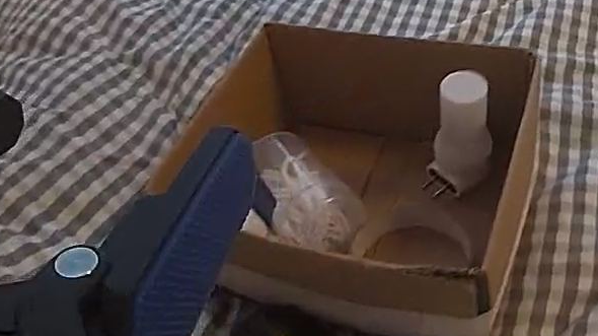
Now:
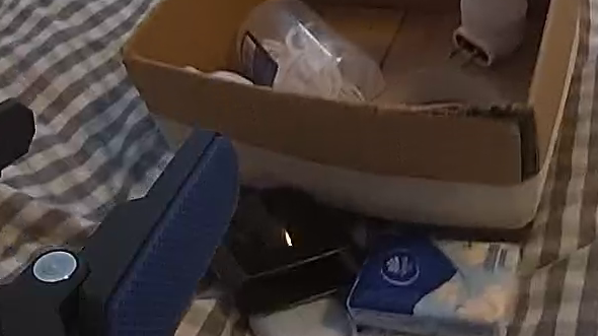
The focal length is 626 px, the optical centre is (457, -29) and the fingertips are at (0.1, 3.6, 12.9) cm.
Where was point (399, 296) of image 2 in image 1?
out of view
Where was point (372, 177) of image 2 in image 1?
[356, 305]
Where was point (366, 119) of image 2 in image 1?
[353, 270]
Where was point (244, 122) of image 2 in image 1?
[253, 259]
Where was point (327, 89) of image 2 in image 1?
[319, 222]
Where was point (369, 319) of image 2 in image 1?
out of view
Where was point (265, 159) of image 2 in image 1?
[269, 284]
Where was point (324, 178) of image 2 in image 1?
[317, 301]
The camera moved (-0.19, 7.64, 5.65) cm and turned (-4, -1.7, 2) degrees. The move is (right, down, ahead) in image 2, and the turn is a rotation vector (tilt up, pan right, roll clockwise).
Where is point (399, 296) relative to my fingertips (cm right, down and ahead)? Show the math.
Match in image 1: out of view, so can't triangulate
Depth by eye ≈ 25.8 cm
Right of the camera ≈ -2.7 cm
Down from the camera ≈ 14.9 cm
Offset = (right, down, depth) - fingertips = (-2.7, 14.9, 25.8) - (0.1, 3.6, 12.9) = (-2.8, 11.3, 12.9) cm
If I closed now, would that point be between the fingertips? no
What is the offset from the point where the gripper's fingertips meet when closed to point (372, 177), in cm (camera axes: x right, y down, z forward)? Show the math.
Match in image 1: (356, 305)
Lens distortion: too large to triangulate
Depth by eye ≈ 28.4 cm
Right of the camera ≈ -4.0 cm
Down from the camera ≈ 9.8 cm
Offset = (right, down, depth) - fingertips = (-4.0, 9.8, 28.4) - (0.1, 3.6, 12.9) = (-4.1, 6.2, 15.5) cm
If I closed now, would that point be between the fingertips? no
